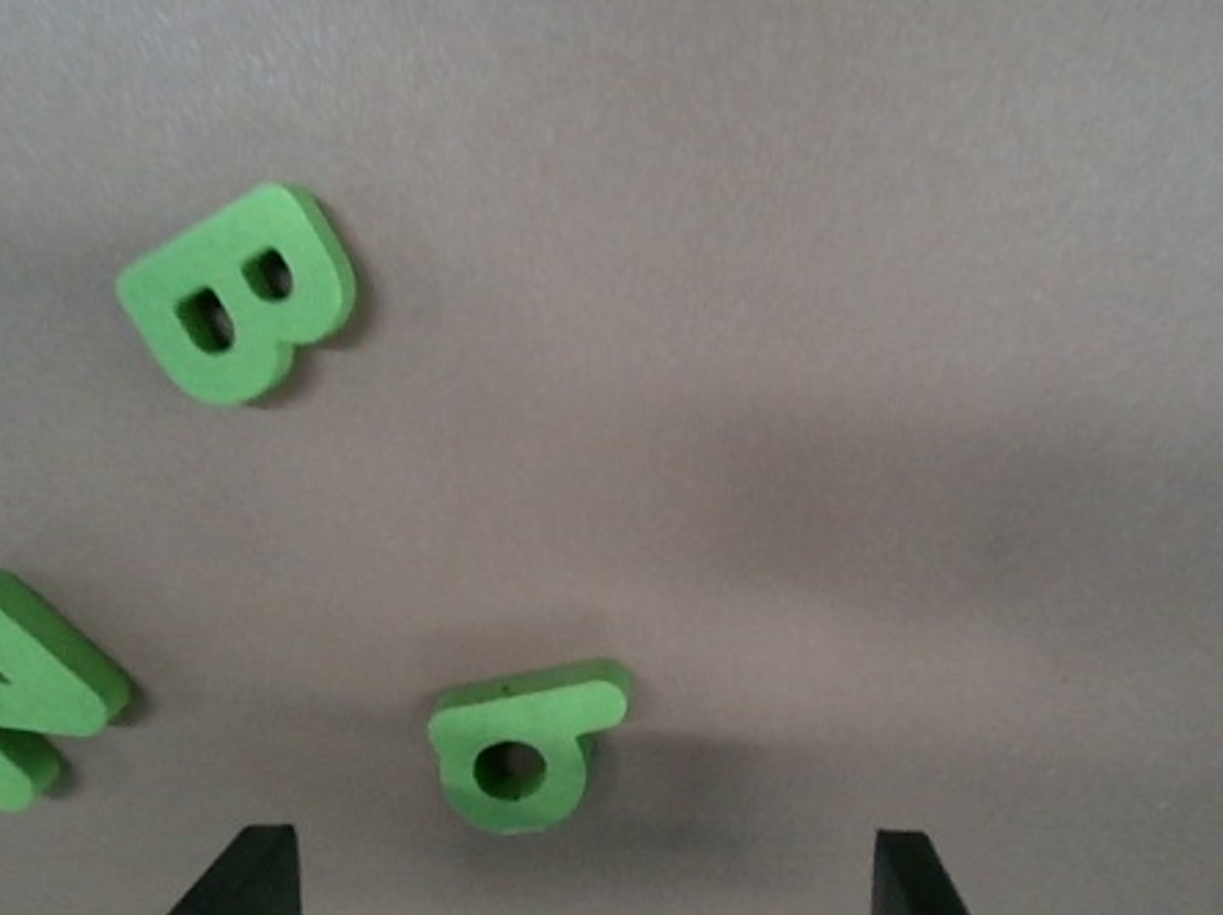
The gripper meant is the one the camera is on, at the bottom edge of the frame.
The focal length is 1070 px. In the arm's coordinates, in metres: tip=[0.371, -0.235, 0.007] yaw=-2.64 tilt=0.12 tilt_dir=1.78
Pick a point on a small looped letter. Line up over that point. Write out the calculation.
Small looped letter: at (526, 746)
Going straight down, the gripper lands at: (595, 836)
Error right in the image ≈ -0.011 m
Error up in the image ≈ 0.017 m
Image right, in the arm's axes = (cos(yaw), sin(yaw)) = (cos(-2.64), sin(-2.64)) = (-0.877, -0.481)
Image up, in the arm's axes = (-sin(yaw), cos(yaw)) = (0.481, -0.877)
Move = error right × image right + error up × image up = -0.011 × (-0.877, -0.481) + 0.017 × (0.481, -0.877) = (0.018, -0.010) m
Goal = tip + move = (0.371, -0.235) + (0.018, -0.010) = (0.389, -0.245) m
Distance to move = √(0.018² + (-0.010)²) = 0.021 m
Lined up to begin with (within 0.02 m)? 0.021 ≥ 0.02, so no
